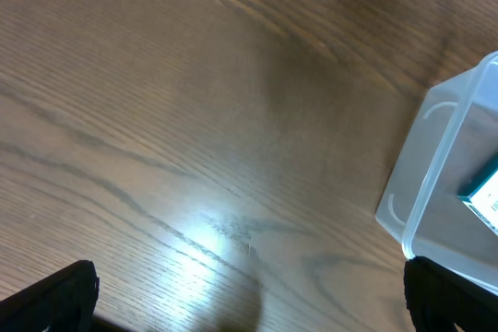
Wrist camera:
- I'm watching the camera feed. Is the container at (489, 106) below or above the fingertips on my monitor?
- In the image, the container at (489, 106) is above the fingertips.
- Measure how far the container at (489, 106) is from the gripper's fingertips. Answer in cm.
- The fingertips are 35.6 centimeters from the container.
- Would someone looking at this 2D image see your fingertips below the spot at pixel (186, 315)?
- No.
